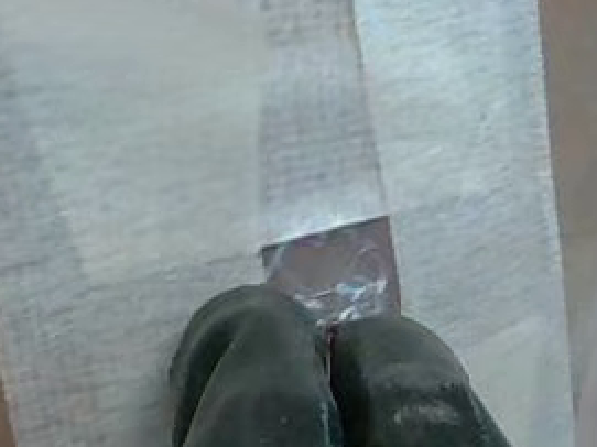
Depth comparison between pixel <212, 423> and the small shiny hook at <331, 265>: which is farther? Answer in a sentence.

Between pixel <212, 423> and the small shiny hook at <331, 265>, the greater distance from the camera belongs to the small shiny hook at <331, 265>.

How far does the camera sit from pixel <364, 417>? Tell me briefly.

Pixel <364, 417> sits 8.4 cm from the camera.

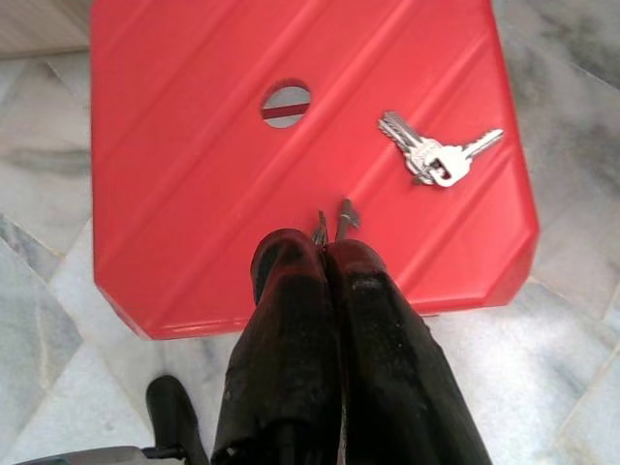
How far does the camera sit from the seat at <195, 185>? Tell me briefly.

The seat at <195, 185> sits 22.6 cm from the camera.

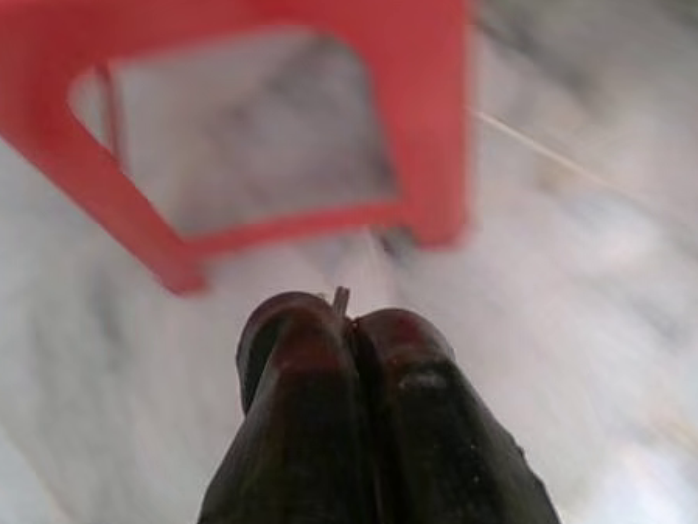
How far does the camera sit from pixel <538, 503>? Tell me briefly.

Pixel <538, 503> sits 6.1 cm from the camera.

